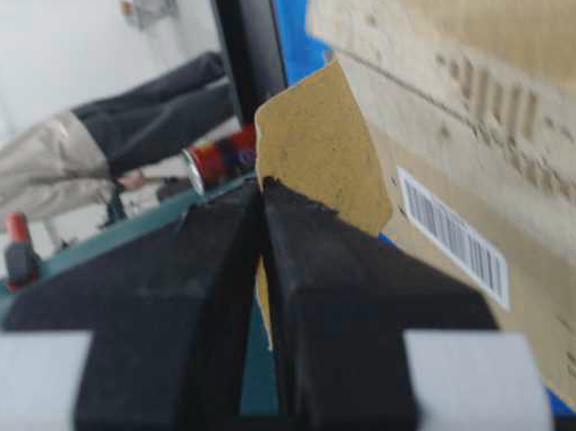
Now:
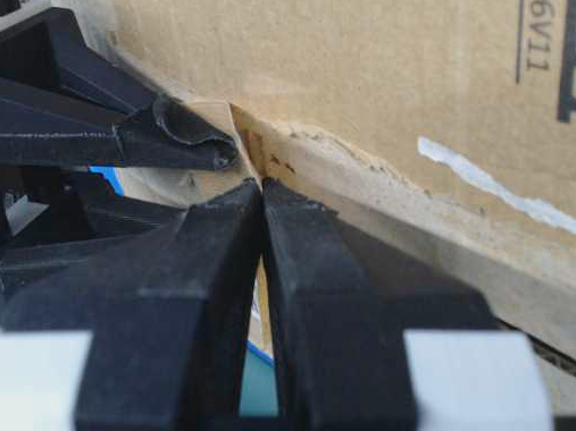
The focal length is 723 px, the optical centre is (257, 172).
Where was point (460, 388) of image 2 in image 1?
on the gripper
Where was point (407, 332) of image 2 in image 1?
on the gripper
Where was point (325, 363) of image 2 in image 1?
on the gripper
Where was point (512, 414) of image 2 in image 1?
on the gripper
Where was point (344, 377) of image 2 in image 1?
on the gripper
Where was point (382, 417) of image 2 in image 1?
on the gripper
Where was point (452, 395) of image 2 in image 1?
on the gripper
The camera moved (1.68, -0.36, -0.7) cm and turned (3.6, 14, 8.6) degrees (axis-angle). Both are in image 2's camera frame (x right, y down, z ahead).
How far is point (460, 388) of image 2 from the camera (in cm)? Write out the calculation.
Same point in image 1: it moves with the camera, so can't triangulate
Depth by eye ≈ 6.3 cm
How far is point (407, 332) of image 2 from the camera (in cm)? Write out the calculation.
Same point in image 1: it moves with the camera, so can't triangulate
Depth by eye ≈ 6.9 cm
